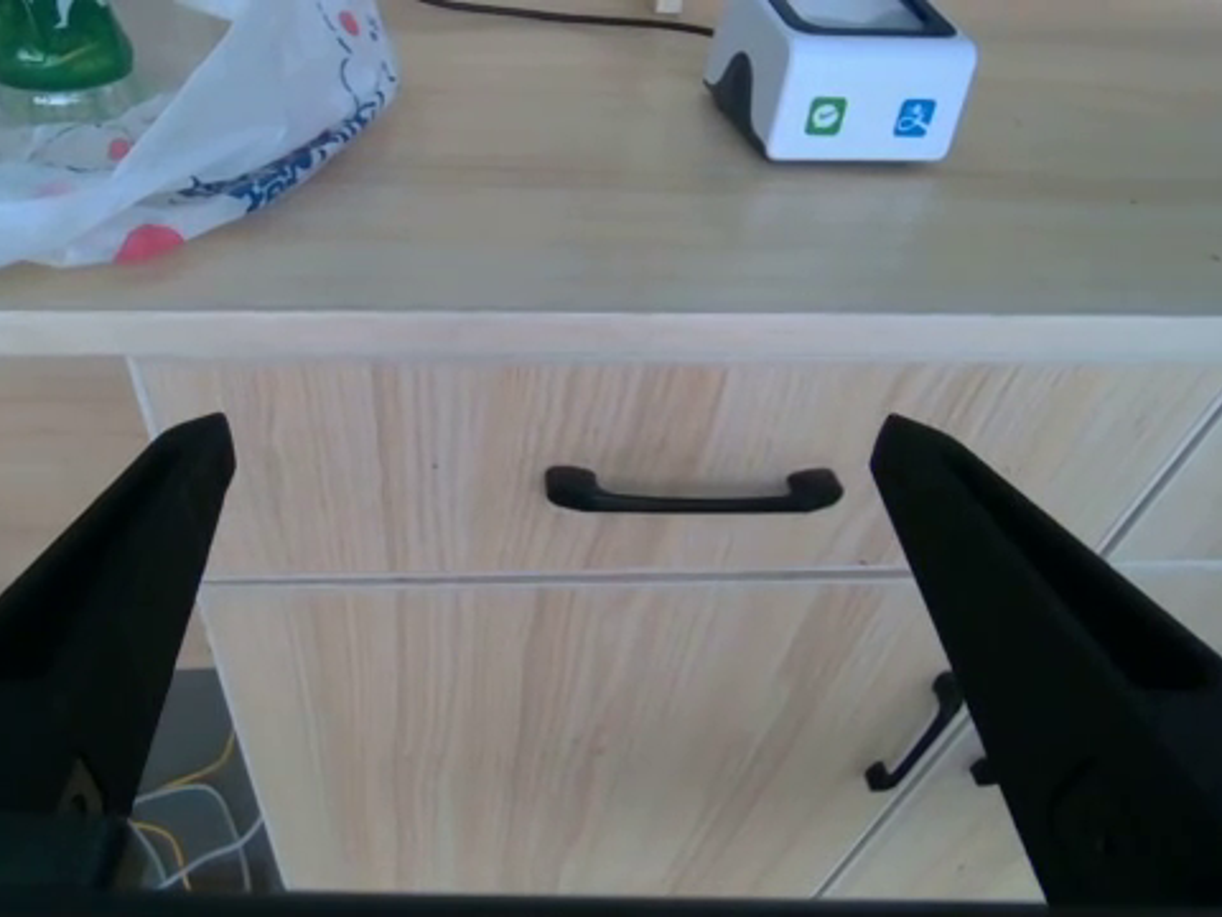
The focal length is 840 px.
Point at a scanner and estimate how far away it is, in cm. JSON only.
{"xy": [843, 62], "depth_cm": 38.8}
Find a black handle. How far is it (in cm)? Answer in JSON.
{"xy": [691, 503], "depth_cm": 35.8}
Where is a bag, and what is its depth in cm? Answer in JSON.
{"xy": [19, 177], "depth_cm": 29.8}
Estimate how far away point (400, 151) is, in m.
0.406
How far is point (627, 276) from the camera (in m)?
0.329
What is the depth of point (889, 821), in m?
0.636
